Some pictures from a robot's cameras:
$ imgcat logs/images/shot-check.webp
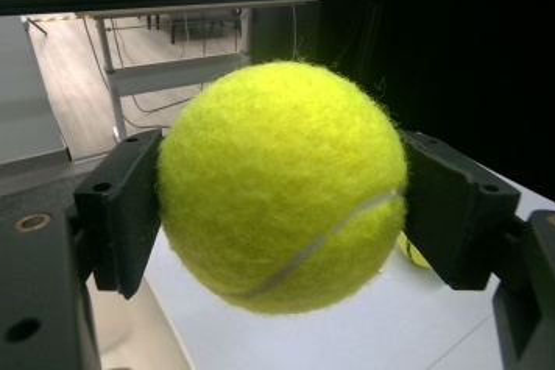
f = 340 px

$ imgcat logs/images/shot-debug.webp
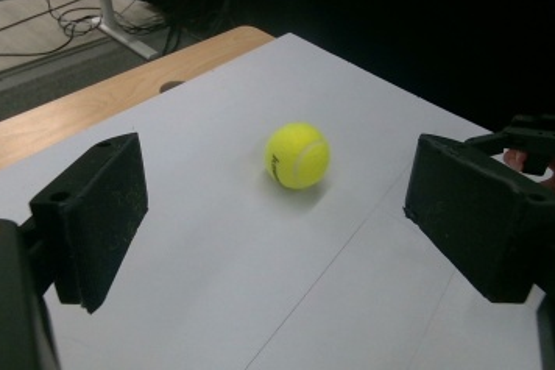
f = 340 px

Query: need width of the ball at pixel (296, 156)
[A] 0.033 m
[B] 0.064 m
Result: B
